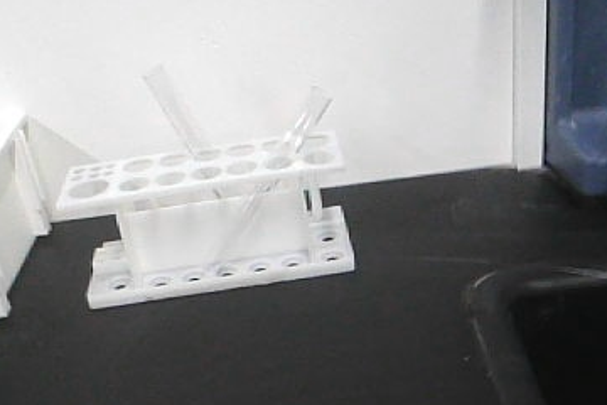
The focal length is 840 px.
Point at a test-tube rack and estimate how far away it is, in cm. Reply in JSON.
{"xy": [225, 218], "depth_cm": 67.2}
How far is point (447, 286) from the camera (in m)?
0.639
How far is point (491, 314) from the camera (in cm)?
60.0
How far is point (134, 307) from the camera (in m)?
0.668
